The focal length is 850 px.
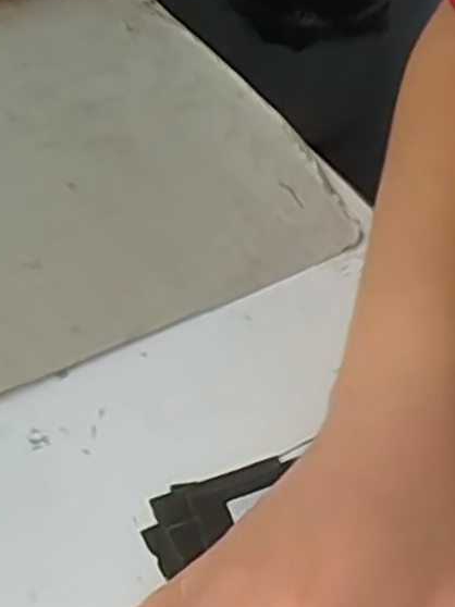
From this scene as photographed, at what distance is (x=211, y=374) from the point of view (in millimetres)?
300

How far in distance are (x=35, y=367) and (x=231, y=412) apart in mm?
72

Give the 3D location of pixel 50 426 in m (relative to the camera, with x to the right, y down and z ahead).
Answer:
(-0.058, 0.041, 0.289)

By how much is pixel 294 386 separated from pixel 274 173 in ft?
0.385

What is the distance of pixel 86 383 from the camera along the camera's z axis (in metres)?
0.301

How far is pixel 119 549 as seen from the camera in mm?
257

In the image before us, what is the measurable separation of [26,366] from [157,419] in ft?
0.171

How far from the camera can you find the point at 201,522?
0.847ft

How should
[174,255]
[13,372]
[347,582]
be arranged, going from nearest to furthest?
[347,582], [13,372], [174,255]

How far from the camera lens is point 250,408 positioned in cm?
28.7

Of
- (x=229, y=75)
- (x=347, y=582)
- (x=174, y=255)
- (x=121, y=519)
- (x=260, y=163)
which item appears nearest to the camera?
(x=347, y=582)

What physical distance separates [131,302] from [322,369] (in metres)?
0.079

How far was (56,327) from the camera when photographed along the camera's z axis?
318mm

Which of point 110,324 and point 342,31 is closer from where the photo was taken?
point 110,324

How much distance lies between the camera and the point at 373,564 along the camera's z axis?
0.186 m

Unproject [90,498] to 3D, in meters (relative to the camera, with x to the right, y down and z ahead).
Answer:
(-0.042, 0.061, 0.269)

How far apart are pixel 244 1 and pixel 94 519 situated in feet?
4.638

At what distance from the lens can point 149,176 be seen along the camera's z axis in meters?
0.373

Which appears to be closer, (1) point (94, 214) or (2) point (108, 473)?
(2) point (108, 473)

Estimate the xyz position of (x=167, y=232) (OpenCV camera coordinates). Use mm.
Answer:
(-24, -28, 351)

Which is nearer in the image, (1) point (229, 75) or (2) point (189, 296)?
(2) point (189, 296)

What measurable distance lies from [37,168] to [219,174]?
0.080 meters

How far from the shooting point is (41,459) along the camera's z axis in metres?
0.282
